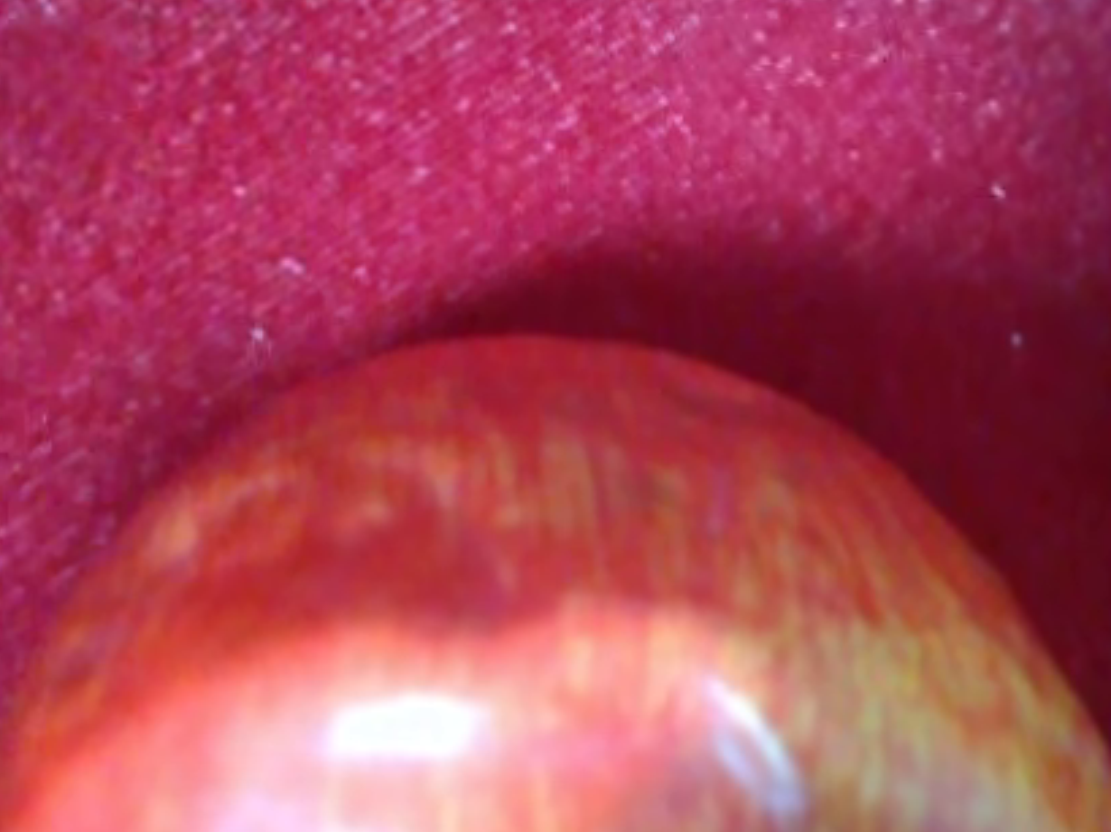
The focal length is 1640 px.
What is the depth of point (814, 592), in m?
0.082
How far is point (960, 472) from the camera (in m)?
0.141
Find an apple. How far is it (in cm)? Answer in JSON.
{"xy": [551, 724], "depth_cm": 7.5}
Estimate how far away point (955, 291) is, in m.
0.136
